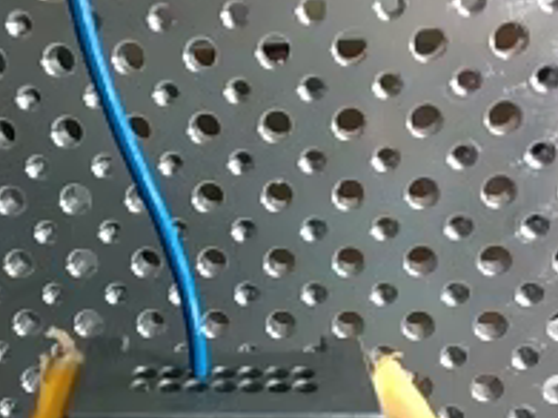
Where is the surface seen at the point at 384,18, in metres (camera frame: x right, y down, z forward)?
(0.027, -0.049, 0.232)

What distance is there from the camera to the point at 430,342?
0.256 m

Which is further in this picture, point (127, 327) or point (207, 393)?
point (127, 327)

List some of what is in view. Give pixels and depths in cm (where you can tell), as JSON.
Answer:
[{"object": "blue cable", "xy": [135, 164]}, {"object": "black connector", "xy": [230, 402], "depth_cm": 11.0}]

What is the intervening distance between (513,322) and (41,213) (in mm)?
142

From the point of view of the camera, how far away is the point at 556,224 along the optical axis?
24.4 centimetres

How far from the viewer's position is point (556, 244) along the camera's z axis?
0.245 metres

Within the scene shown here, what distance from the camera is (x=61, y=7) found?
0.236m

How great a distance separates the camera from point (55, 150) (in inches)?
9.72

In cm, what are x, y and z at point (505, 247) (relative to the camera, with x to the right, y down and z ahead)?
(6.3, 1.1, 24.8)

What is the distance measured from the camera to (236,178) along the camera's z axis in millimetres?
246

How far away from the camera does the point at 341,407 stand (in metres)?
0.109

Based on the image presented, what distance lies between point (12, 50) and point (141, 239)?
0.211ft

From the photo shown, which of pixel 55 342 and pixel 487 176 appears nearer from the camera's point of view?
pixel 487 176

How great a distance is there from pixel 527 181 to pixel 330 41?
66mm

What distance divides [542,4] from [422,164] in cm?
4.9

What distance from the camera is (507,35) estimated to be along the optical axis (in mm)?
234

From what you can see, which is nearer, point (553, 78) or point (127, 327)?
point (553, 78)
